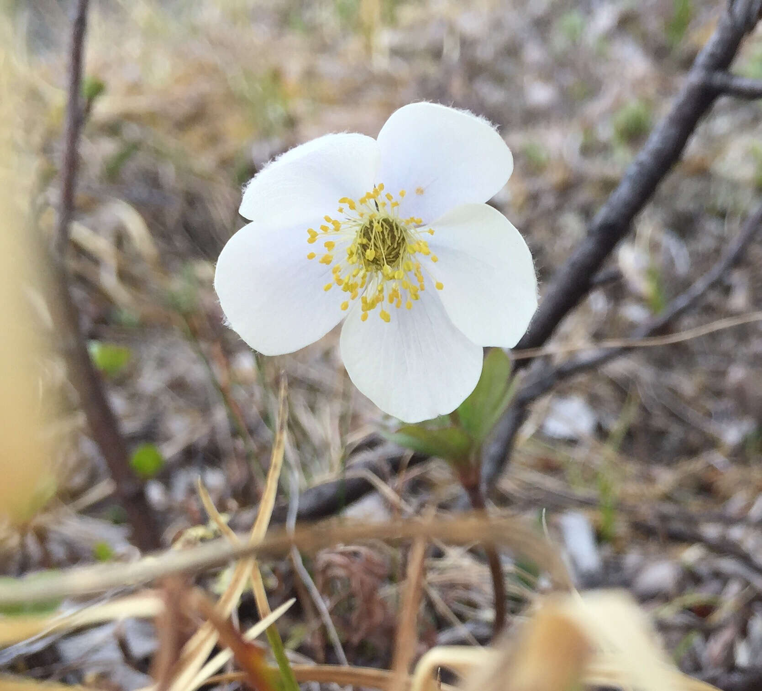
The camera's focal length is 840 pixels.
The distance between the camera and the white petal at pixel (411,359) comes out to 0.116 meters.
The distance between the camera and the yellow flower center at pixel (375,252) comes out to 0.123 meters.
The distance between the camera and the green leaf at pixel (487,396) comes out to 0.114 meters.
The distance between the camera and the white flower at pixel (386,258) comes out to 0.124 meters.
The distance between the camera and the dark twig at pixel (100,413) comes out to 0.135 meters.
The distance between the camera and pixel (468,280) comes out to 0.116 meters.
A string stretched from the white petal at pixel (411,359) to the white flower at pixel (386,258) would measure 0.017 meters.
Comparing pixel (609,546) with pixel (427,409), the nearer to the camera is pixel (427,409).
